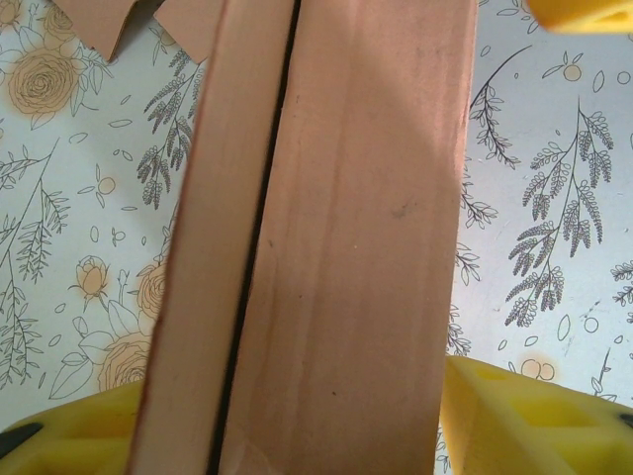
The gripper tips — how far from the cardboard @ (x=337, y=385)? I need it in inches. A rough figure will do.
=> Around 1 in.
